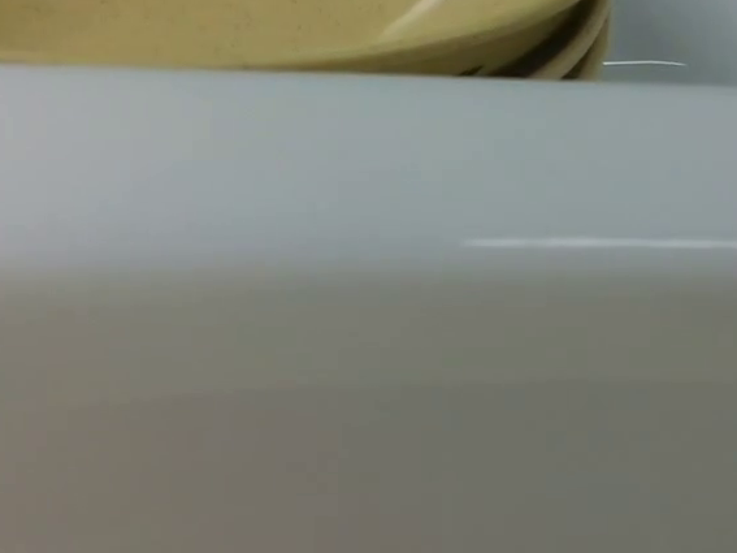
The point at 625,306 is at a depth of 117mm.
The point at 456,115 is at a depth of 123mm.
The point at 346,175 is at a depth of 117mm.
